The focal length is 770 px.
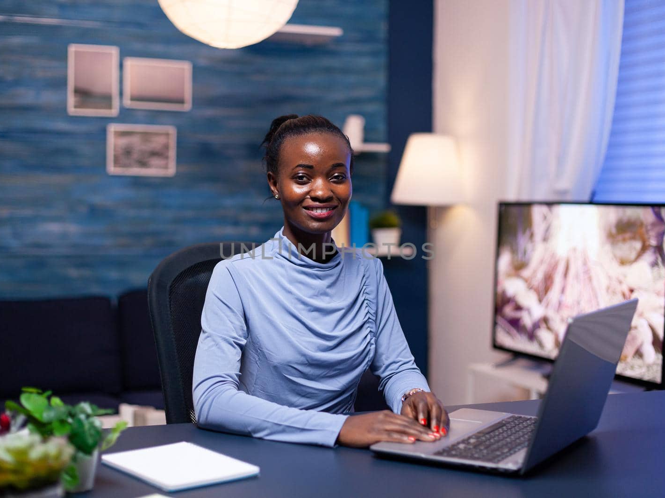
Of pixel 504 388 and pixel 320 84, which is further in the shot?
pixel 320 84

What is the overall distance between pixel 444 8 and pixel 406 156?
866 mm

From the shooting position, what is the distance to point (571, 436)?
1204mm

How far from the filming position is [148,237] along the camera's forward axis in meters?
3.69

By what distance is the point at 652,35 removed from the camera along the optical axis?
283 centimetres

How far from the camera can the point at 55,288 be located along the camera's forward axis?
3.56 m

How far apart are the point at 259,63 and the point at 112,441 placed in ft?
9.99

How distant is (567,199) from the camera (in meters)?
2.97

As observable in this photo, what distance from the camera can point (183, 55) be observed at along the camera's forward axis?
369cm

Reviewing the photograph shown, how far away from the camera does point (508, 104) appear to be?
3501 millimetres

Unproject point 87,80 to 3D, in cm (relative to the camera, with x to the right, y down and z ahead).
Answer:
(-114, -79, 356)

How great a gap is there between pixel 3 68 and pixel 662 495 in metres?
3.30

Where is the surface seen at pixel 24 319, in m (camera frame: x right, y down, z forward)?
(-1.33, 0.31, 3.30)

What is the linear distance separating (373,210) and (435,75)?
2.64ft

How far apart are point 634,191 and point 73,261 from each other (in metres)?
2.46

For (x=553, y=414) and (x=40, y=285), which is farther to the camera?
(x=40, y=285)

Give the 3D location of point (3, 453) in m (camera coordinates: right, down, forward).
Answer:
(-0.33, 0.20, 0.76)

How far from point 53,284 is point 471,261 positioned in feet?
6.56

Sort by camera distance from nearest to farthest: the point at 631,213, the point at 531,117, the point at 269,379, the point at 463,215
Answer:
the point at 269,379, the point at 631,213, the point at 531,117, the point at 463,215

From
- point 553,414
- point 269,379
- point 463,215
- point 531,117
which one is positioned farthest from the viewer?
point 463,215

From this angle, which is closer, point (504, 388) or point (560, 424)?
point (560, 424)

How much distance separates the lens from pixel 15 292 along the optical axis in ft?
11.5

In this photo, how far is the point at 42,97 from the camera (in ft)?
11.5
